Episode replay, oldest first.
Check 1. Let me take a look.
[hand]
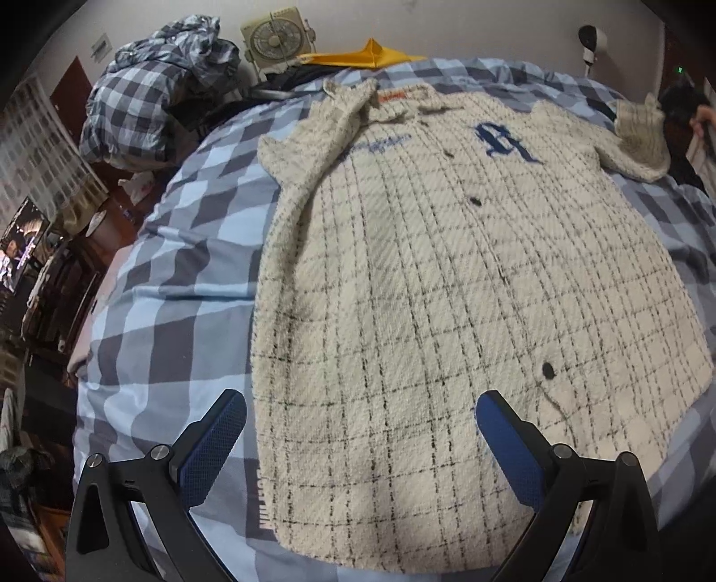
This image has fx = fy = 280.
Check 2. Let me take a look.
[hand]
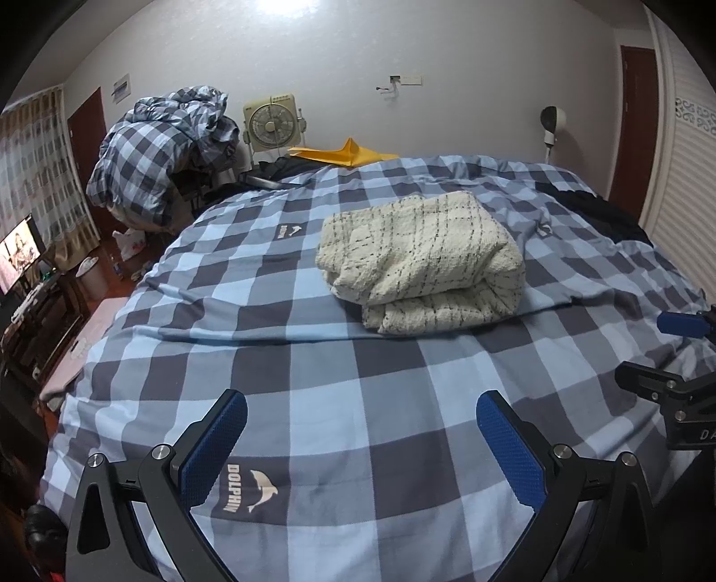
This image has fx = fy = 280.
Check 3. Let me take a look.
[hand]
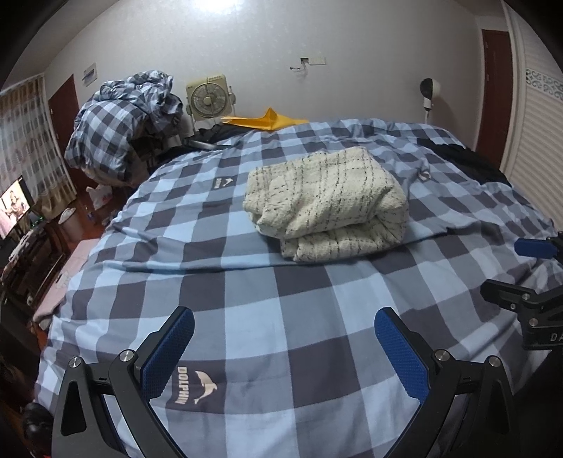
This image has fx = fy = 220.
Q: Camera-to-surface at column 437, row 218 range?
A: approx. 14.9 inches
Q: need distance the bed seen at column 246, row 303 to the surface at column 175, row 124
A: approx. 53.8 inches
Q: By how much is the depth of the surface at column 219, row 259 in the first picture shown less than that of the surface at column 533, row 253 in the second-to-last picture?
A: 6.4 inches
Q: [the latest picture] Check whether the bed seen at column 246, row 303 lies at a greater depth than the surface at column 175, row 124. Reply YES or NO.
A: NO
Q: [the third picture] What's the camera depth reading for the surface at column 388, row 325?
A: approx. 3.6 inches
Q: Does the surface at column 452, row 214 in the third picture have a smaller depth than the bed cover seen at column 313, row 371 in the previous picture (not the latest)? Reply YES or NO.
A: NO
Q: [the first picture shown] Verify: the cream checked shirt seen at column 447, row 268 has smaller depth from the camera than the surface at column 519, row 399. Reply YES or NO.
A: NO
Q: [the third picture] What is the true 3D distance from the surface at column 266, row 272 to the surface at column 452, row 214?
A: approx. 16.2 inches
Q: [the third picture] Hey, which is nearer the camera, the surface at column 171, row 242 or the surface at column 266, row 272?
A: the surface at column 266, row 272
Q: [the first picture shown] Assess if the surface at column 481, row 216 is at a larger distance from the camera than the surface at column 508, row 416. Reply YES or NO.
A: YES
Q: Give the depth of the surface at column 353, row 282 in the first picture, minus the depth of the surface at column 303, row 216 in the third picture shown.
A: -2.9 inches
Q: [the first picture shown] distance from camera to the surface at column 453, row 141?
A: approx. 12.8 inches
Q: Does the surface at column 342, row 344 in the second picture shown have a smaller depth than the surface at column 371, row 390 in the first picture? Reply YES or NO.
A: NO
